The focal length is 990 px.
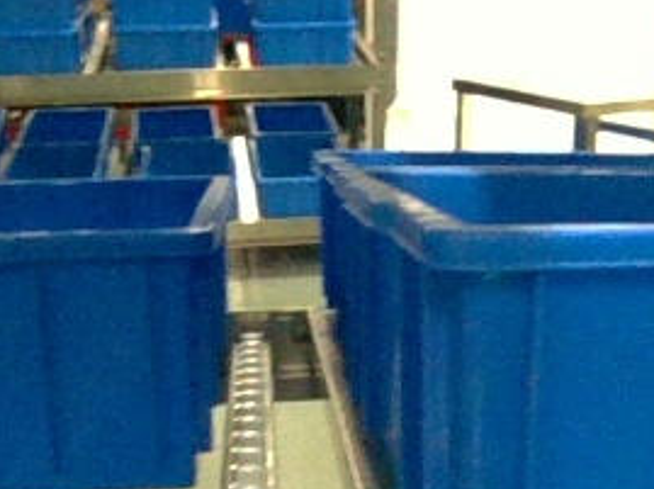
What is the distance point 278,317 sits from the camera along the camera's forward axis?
1052mm

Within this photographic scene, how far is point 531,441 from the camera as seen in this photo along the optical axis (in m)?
0.37

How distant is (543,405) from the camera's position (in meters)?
0.37

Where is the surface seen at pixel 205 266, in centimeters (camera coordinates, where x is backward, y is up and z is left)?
(-61.8, -1.4, 7.6)

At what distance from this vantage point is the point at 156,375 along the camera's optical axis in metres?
0.61

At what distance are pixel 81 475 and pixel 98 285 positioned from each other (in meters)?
0.12

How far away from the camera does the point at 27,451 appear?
1.995 ft

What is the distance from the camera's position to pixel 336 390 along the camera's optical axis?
74.9 centimetres

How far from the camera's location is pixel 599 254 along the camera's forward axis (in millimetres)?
357

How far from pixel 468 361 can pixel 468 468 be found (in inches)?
1.75

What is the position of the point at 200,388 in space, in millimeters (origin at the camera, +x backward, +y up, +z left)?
(-646, -95, 84)

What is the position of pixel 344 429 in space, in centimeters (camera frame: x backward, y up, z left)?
(-67.7, -12.9, -1.2)

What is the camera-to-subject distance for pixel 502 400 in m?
0.37

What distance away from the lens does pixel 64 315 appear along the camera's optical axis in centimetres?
59.4
